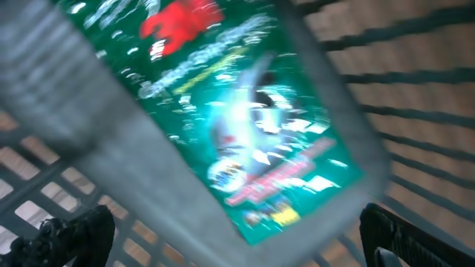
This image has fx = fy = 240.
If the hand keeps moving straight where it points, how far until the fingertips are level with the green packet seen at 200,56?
12.9 centimetres
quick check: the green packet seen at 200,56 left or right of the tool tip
Left
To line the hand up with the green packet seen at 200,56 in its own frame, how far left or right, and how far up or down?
3.0 centimetres left, 4.3 centimetres up
